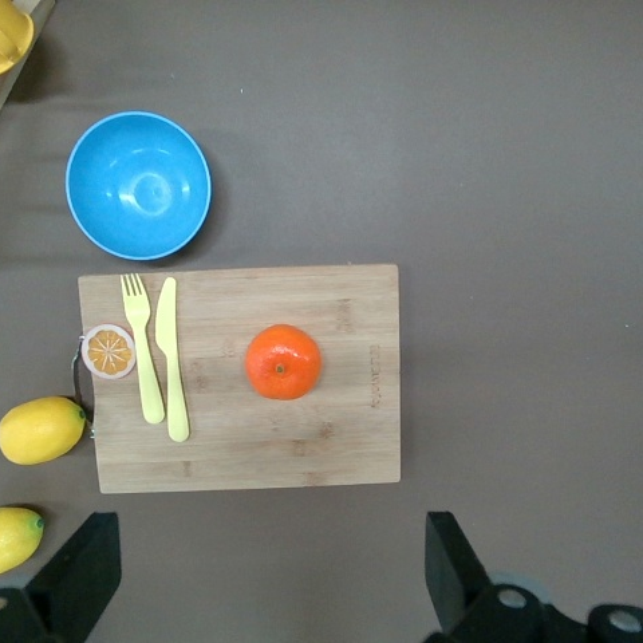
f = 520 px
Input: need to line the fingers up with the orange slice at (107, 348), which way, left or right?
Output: left
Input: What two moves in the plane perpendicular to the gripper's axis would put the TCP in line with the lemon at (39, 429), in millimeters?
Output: left: 256mm / down: 70mm
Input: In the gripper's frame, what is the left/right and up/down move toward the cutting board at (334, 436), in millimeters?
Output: right: 39mm / down: 89mm
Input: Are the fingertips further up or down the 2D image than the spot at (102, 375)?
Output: down
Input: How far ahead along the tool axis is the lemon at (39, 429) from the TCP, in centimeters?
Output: 34.4cm
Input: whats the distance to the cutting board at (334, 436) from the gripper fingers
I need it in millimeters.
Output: 399mm
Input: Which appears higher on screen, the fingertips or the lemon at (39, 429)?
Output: the lemon at (39, 429)
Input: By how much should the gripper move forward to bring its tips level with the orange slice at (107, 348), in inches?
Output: 14.7in
